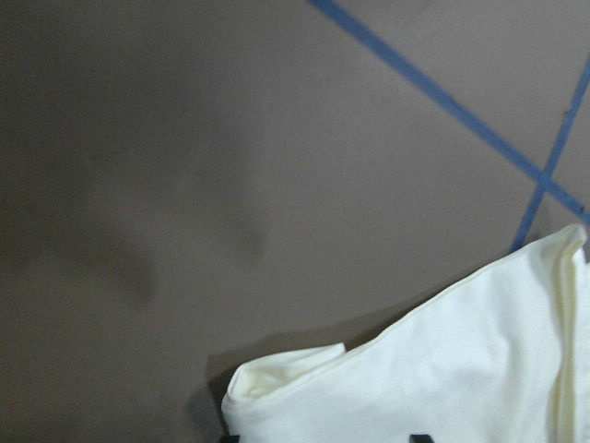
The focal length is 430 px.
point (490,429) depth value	11.4 inches
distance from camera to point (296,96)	8.7 inches
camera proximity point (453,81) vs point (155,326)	point (155,326)
